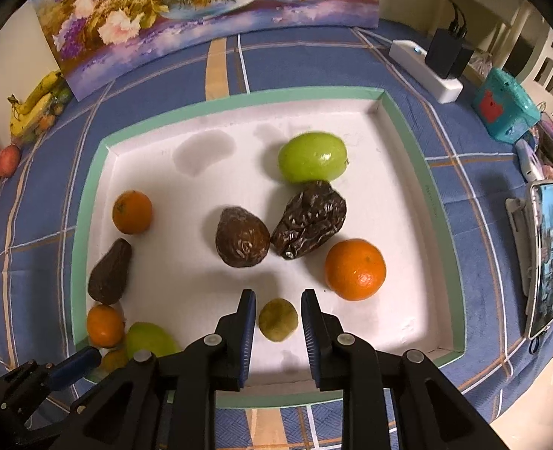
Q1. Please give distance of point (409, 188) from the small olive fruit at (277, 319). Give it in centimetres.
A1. 14.2 centimetres.

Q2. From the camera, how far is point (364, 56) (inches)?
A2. 9.3 inches.

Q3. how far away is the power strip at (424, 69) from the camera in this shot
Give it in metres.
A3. 0.200 metres.

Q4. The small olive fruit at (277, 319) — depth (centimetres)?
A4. 12.6 centimetres.

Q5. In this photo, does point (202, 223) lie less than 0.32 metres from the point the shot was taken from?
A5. Yes.

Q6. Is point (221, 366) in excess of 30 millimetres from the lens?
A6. Yes.

